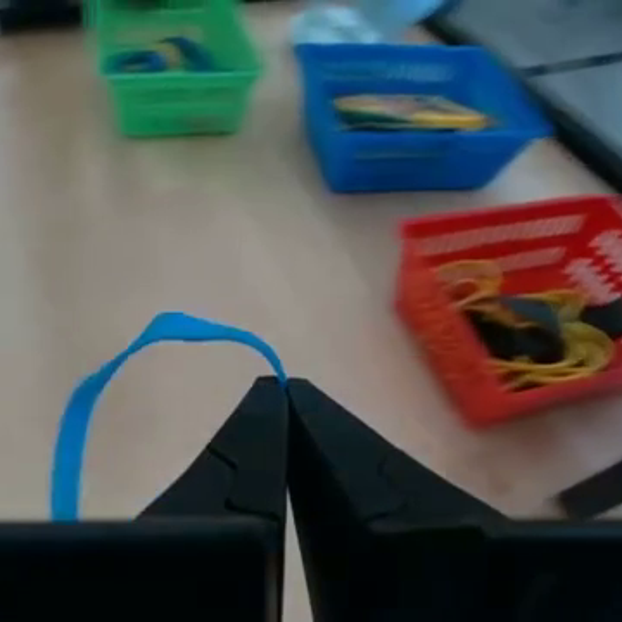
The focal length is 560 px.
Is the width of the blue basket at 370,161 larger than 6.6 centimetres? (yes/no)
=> Yes.
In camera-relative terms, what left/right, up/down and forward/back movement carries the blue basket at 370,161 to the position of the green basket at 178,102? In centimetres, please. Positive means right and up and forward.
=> -13.0, 4.6, 2.0
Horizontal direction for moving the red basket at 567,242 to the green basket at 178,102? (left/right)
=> left
